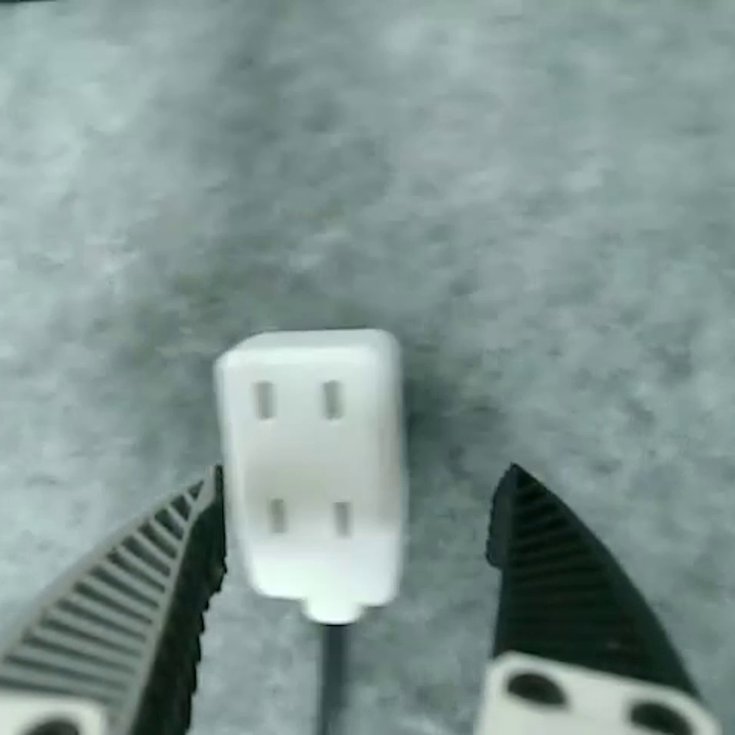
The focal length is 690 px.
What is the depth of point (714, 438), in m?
0.122
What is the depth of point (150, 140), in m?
0.148
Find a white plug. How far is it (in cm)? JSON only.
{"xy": [310, 401], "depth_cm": 11.3}
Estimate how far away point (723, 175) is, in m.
0.119
